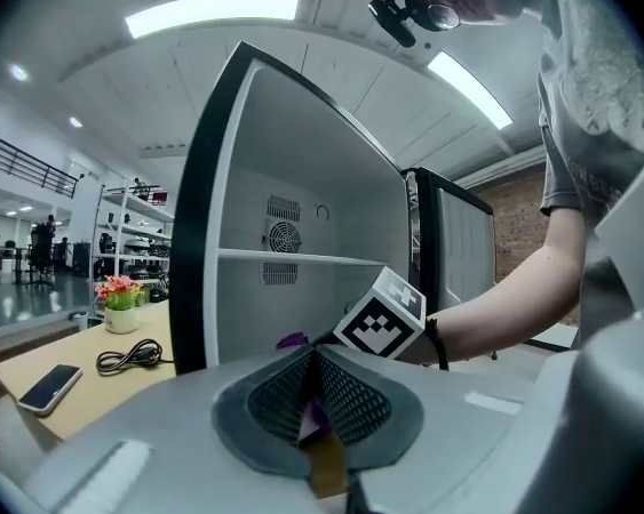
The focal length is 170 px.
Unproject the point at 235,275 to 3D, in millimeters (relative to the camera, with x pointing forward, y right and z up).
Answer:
(297, -161, -35)

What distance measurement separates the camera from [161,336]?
1.298 ft

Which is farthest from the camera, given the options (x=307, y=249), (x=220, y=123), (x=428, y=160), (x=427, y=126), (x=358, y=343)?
(x=428, y=160)

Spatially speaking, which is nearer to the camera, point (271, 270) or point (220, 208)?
point (220, 208)

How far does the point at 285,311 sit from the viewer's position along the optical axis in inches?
14.75

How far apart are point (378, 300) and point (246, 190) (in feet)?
1.025

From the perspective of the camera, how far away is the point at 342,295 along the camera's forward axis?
461mm

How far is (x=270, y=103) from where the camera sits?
164 mm

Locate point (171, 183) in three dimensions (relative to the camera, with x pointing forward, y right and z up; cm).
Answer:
(281.8, -322.9, 163.2)

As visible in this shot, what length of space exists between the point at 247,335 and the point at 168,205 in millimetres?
4798

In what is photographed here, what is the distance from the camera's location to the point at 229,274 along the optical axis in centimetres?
28.9

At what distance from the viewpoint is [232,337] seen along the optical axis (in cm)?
28.4

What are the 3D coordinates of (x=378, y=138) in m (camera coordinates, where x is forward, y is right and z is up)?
(2.187, 0.824, 1.717)

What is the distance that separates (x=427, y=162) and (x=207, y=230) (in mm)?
3543

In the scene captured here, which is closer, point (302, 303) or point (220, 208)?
point (220, 208)

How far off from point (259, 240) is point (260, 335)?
198mm

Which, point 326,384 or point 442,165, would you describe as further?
point 442,165

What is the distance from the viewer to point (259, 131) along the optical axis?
0.215 m

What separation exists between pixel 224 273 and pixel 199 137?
0.794ft

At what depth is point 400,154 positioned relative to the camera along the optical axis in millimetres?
2507

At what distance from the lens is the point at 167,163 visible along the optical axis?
7.090ft

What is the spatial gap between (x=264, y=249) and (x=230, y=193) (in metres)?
0.129

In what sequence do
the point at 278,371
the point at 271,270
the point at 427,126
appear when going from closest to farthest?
the point at 278,371
the point at 271,270
the point at 427,126
